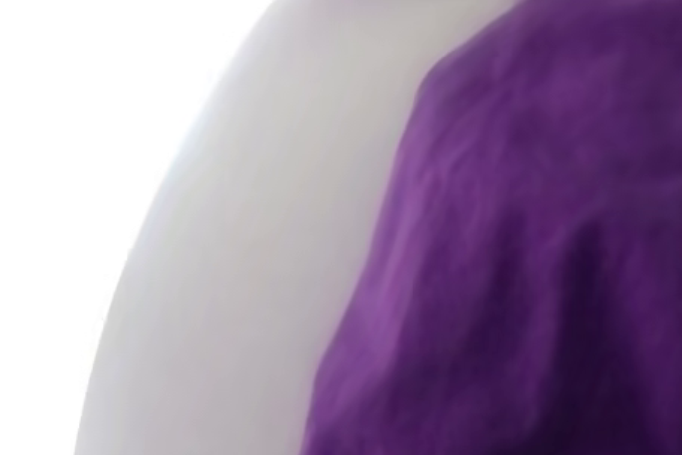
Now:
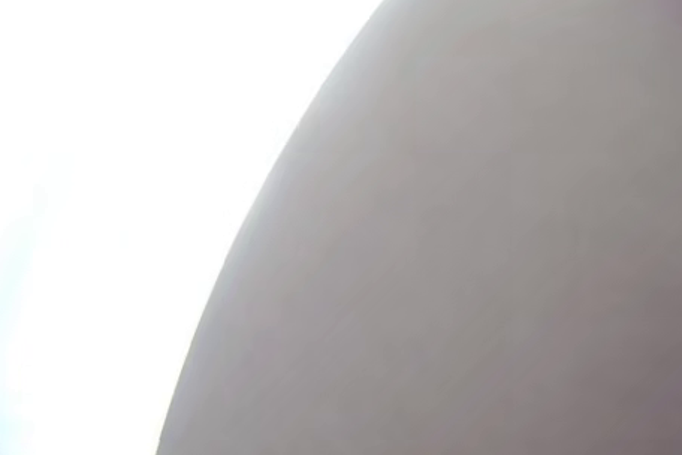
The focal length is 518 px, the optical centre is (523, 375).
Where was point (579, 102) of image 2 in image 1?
out of view
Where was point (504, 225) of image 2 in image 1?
out of view
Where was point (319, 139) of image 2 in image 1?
out of view
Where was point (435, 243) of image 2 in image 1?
out of view
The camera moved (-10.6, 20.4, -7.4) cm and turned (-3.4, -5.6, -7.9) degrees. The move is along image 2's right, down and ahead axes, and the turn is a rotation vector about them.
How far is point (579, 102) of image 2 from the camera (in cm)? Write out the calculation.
Same point in image 1: out of view, so can't triangulate
Estimated depth ≈ 26.1 cm
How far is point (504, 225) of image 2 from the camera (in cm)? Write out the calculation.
Same point in image 1: out of view, so can't triangulate
Estimated depth ≈ 26.1 cm
